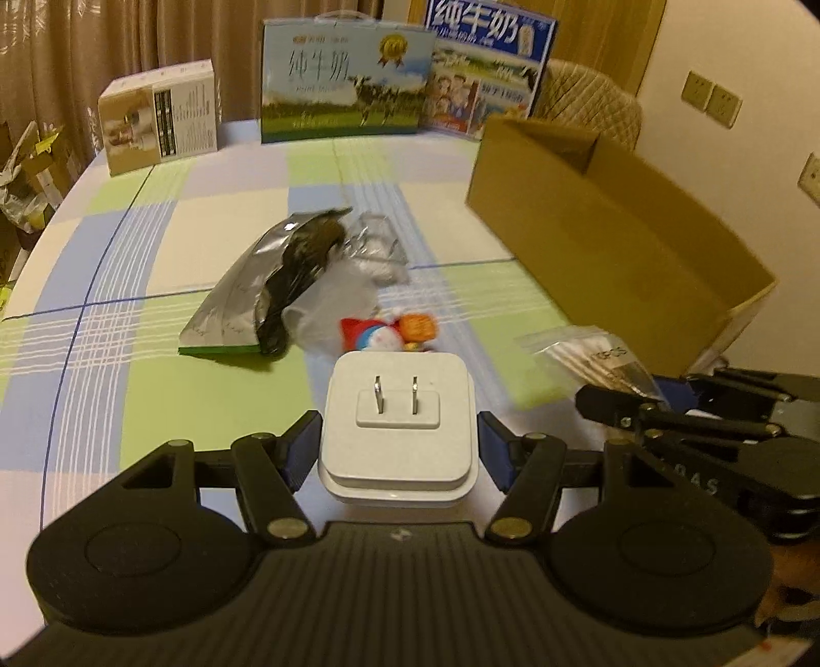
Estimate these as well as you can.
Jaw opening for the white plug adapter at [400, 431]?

5.6 centimetres.

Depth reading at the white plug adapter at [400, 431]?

13.4 centimetres.

